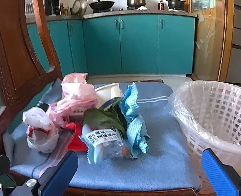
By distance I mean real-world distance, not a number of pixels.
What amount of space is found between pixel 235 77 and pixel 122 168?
181.5cm

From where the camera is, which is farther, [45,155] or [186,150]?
[45,155]

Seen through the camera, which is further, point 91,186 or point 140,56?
point 140,56

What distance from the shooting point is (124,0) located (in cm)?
164.0

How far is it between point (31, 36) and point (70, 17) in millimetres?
622

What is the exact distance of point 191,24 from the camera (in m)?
1.349

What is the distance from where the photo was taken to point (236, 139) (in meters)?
0.342

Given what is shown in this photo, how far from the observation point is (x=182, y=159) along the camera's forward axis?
0.217 m

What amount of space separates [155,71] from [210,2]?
1.024 metres

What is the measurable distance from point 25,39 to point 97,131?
381mm

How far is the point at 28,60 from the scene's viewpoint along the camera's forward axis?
38.5 cm

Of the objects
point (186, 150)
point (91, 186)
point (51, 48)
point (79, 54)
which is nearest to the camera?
point (91, 186)

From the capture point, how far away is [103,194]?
19.2cm

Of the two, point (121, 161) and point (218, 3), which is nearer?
point (121, 161)

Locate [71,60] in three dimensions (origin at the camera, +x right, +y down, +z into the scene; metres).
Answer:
(-0.478, -0.365, 1.342)

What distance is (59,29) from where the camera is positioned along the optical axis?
1082 mm

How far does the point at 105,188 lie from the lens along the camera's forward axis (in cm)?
19.3

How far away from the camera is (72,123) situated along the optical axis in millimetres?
290

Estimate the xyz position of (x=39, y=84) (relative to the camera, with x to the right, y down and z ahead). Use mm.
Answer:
(-263, -45, 422)

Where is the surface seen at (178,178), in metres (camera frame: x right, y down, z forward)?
(0.086, 0.121, 0.187)

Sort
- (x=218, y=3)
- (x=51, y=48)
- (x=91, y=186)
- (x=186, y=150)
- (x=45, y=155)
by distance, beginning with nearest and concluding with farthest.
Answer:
(x=91, y=186) → (x=186, y=150) → (x=45, y=155) → (x=51, y=48) → (x=218, y=3)

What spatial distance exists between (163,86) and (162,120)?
7.02 inches

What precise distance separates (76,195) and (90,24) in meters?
1.656
